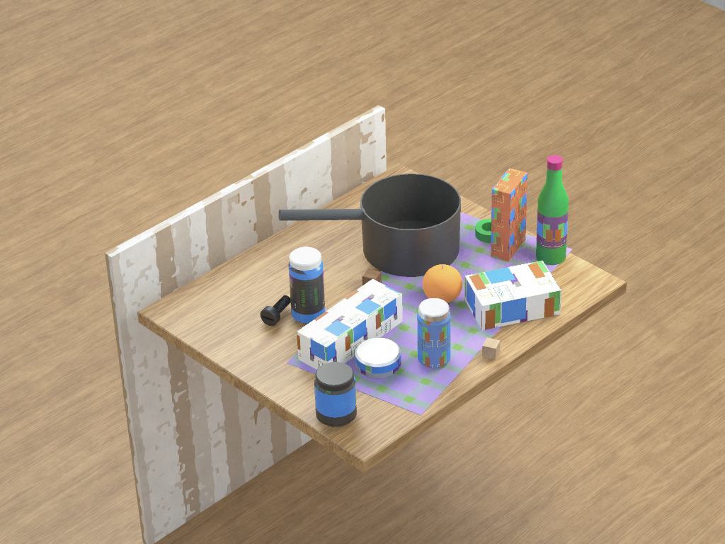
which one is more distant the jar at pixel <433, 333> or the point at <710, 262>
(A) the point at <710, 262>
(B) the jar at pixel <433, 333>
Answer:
A
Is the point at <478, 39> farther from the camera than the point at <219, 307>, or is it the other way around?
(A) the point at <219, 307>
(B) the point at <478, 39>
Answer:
B
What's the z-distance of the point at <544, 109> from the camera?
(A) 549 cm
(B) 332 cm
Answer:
A
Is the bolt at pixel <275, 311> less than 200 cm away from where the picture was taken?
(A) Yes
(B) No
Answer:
B
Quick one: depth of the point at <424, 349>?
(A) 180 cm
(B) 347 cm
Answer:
B
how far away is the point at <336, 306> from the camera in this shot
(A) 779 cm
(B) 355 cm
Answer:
B
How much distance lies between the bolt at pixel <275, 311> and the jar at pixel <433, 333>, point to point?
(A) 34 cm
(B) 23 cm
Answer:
A
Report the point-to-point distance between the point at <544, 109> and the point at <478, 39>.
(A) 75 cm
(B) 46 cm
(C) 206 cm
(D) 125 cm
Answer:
B
